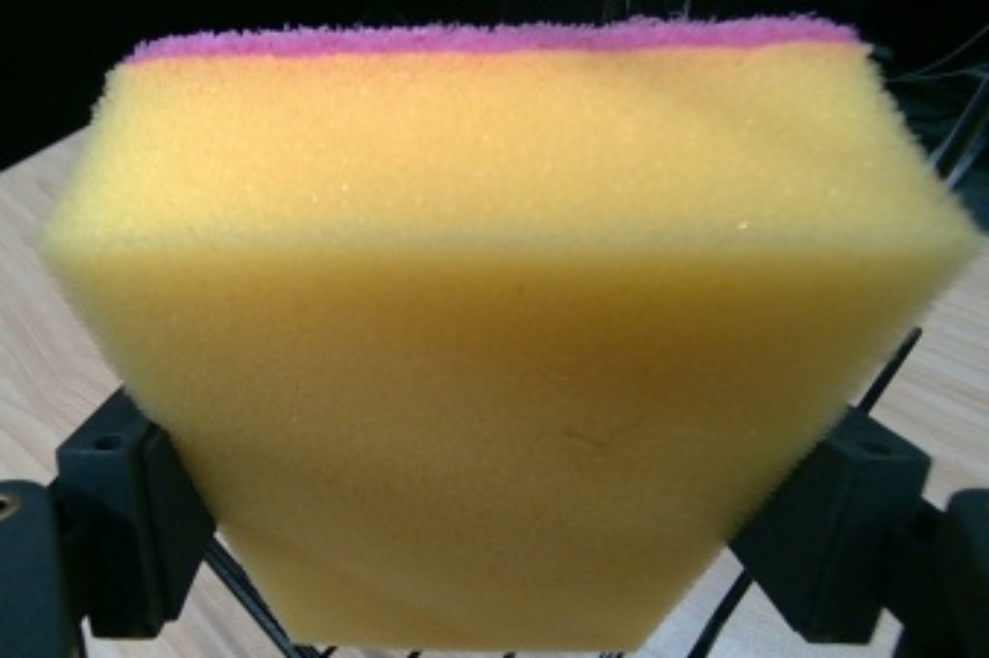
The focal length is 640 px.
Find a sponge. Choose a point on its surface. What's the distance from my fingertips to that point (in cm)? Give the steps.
Where the fingertips would meet: at (455, 387), depth ≈ 11.2 cm
Sponge: at (498, 279), depth ≈ 4.1 cm
Ahead = object depth − fingertip depth = 4.1 − 11.2 = -7.1 cm
Right of the fingertips ≈ -0.3 cm
Down from the fingertips ≈ -1.1 cm
Total distance = √(ahead² + right² + down²) = √((-7.1)² + (-0.3)² + (-1.1)²) = 7.2 cm
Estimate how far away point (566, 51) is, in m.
0.048
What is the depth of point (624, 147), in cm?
4.2
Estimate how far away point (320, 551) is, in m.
0.079
